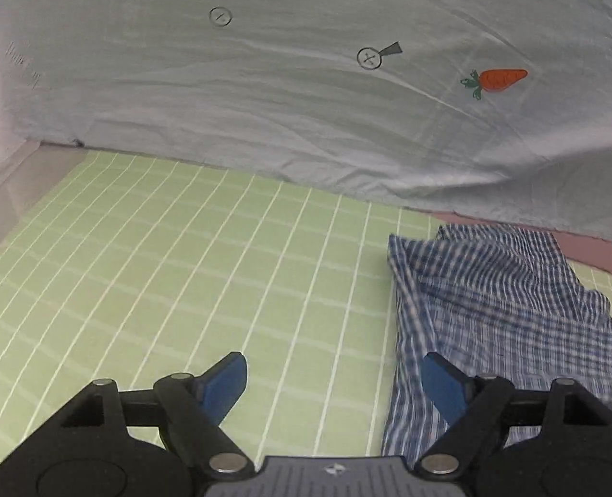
1. Judging from the image, how far is point (485, 449) from point (174, 30)? (in centimeters)
In the real scene, point (485, 449) and point (174, 30) are separated by 49.7 centimetres, point to point.
2. Judging from the image, how far is point (114, 223) from point (375, 406)? (in centimeters)
In the real scene, point (114, 223) and point (375, 406) are separated by 34.2 centimetres, point to point.
3. Judging from the image, how far is point (602, 410) from point (93, 347)? (in centimeters)
In the real scene, point (602, 410) and point (93, 347) are separated by 33.6 centimetres, point to point.
4. Is point (114, 223) in front of point (375, 406), as seen from the camera? True or false?
false
5. camera to point (129, 118) longer than camera to point (174, 30)? True or false?
true
6. Which is the more faraway one, point (93, 347) or point (602, 410)?
Between point (602, 410) and point (93, 347), the one that lies farther from the camera is point (93, 347).
7. Report the depth value at point (485, 449). (in centimeters)
The depth of point (485, 449) is 6.1 centimetres.
